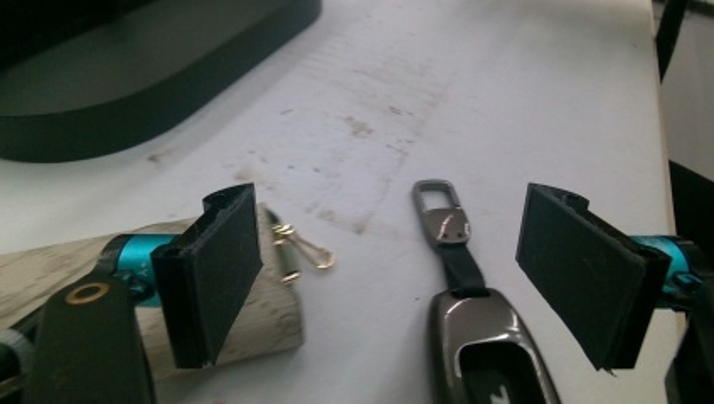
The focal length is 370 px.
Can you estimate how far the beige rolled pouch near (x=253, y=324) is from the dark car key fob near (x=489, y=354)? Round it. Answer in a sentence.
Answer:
A string stretched from the dark car key fob near (x=489, y=354) to the beige rolled pouch near (x=253, y=324) would measure 0.08m.
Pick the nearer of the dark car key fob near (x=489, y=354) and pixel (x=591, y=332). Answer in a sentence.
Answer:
Between pixel (x=591, y=332) and the dark car key fob near (x=489, y=354), the nearer to the camera turns out to be pixel (x=591, y=332).
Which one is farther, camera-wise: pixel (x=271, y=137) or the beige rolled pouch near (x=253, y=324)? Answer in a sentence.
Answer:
Of pixel (x=271, y=137) and the beige rolled pouch near (x=253, y=324), the camera is farther from pixel (x=271, y=137).
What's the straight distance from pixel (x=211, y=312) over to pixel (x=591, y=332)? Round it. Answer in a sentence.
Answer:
In the real scene, pixel (x=211, y=312) and pixel (x=591, y=332) are separated by 0.08m, point to point.
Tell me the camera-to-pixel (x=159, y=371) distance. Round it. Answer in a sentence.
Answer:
Pixel (x=159, y=371) is at a depth of 0.10m.
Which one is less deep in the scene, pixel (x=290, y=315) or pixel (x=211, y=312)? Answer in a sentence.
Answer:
Comparing pixel (x=290, y=315) with pixel (x=211, y=312), the nearer to the camera is pixel (x=211, y=312).
